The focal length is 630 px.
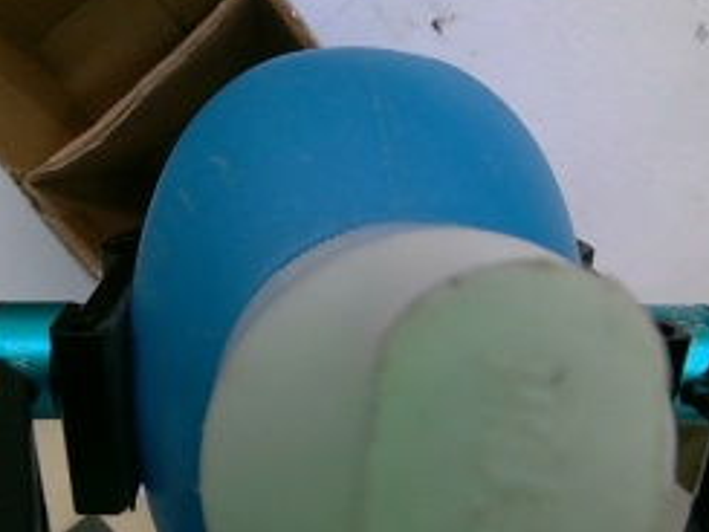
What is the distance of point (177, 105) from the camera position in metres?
0.213

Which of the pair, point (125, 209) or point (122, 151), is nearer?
point (122, 151)

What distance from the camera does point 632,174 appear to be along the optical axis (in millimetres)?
367

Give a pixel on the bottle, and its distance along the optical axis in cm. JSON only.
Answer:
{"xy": [322, 215], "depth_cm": 8.0}

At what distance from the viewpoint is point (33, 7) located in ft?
0.972

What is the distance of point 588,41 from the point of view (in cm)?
35.6

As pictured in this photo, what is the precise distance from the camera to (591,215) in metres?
0.368

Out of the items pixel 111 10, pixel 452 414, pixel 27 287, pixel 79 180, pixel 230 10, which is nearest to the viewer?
pixel 452 414

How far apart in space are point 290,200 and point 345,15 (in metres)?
0.291

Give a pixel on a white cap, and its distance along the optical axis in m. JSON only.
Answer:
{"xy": [438, 432], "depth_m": 0.054}

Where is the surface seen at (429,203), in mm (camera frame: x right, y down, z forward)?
(10, -8, 83)

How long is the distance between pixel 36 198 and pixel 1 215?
212mm

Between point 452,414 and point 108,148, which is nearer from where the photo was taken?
point 452,414

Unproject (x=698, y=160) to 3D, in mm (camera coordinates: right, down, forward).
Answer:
(189, -59, 369)

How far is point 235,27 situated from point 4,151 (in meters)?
0.083

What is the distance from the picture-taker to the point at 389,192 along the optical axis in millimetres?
82

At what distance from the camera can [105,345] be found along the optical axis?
79 millimetres

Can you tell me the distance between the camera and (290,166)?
0.083 metres

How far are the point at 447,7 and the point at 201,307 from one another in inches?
12.27
